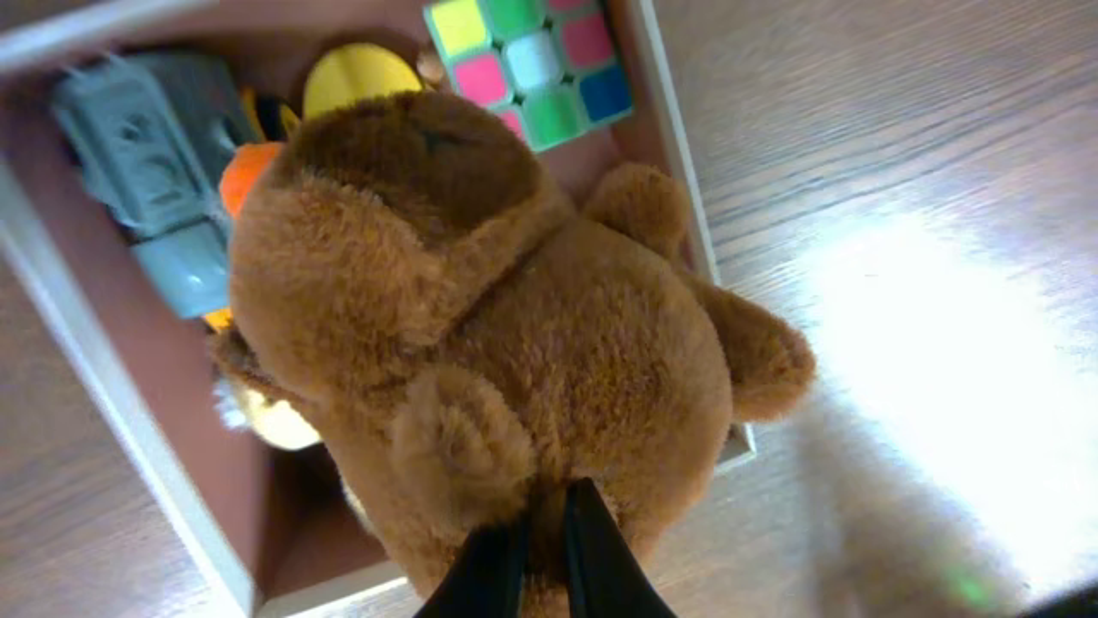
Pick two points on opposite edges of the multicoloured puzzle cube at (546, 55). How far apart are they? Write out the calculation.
Actual span ≈ 5.5 cm
Opposite edges: (456, 89), (610, 31)
Apparent span = sqrt((610 - 456)^2 + (89 - 31)^2) = 165 px
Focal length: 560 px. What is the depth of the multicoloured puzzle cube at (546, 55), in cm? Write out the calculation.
Depth = focal length * actual span / apparent span = 560 * 5.5 / 165 = 18.7 cm
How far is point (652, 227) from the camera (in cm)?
9.9
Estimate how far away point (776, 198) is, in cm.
26.8
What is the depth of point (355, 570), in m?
0.205
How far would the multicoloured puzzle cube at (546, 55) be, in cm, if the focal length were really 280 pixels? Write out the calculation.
Depth = focal length * actual span / apparent span = 280 * 5.5 / 165 = 9.3 cm
